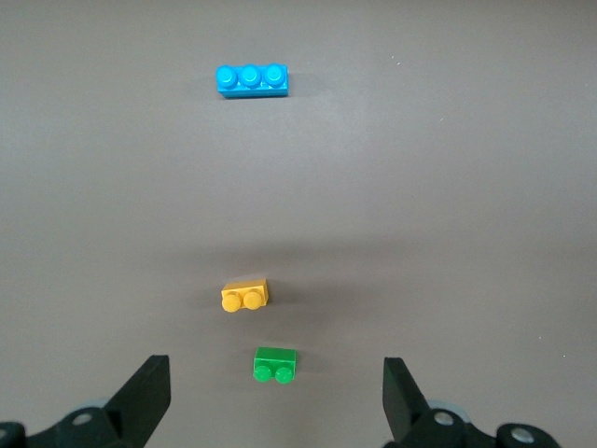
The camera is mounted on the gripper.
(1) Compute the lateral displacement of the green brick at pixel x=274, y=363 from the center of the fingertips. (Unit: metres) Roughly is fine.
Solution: From here, 0.03 metres left.
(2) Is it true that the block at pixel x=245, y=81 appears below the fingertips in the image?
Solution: No.
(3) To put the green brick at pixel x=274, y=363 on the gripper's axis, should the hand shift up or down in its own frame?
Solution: Move down.
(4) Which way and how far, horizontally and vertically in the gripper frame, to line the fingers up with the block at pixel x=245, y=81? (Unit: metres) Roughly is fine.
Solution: It's 0.06 metres left and 0.22 metres up in the gripper's frame.
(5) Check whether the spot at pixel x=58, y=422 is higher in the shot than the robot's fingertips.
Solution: No.
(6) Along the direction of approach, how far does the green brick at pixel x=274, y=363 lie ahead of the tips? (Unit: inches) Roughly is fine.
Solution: About 14 inches along the axis.
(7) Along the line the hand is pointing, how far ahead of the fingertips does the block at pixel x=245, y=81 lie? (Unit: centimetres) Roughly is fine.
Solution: That'd be 32 centimetres.
